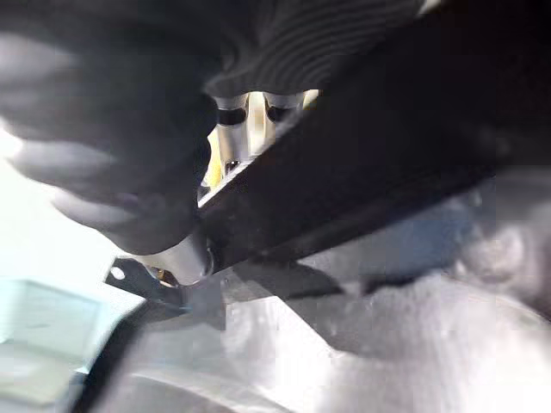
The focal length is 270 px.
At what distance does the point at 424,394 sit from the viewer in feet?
0.337

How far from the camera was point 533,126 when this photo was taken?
0.270ft

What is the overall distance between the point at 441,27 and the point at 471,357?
0.367 feet

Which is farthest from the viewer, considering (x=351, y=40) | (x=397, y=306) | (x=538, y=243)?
(x=397, y=306)

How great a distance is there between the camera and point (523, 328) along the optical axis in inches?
3.69

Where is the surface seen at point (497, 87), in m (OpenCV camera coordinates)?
(0.071, -0.040, 0.082)

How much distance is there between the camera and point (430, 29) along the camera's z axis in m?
0.083

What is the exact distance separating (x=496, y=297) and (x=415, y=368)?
41 millimetres

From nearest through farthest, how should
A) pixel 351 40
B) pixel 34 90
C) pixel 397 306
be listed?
pixel 34 90, pixel 351 40, pixel 397 306

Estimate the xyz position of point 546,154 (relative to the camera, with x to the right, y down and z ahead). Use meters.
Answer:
(0.088, -0.020, 0.083)

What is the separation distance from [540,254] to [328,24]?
102 mm

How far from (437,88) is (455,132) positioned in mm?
17

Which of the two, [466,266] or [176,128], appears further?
[466,266]

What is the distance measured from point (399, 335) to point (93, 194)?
12.6 centimetres

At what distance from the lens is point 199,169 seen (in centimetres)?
7.8

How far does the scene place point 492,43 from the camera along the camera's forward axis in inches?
3.08

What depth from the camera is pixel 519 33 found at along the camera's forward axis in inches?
2.93

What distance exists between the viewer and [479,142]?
92 mm

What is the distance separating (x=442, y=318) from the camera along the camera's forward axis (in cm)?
11.1

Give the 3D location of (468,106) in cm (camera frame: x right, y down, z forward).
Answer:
(6.7, -3.7, 8.8)

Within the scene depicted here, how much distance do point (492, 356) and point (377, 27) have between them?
113 mm

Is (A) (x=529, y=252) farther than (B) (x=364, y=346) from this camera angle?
No

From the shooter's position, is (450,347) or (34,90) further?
(450,347)
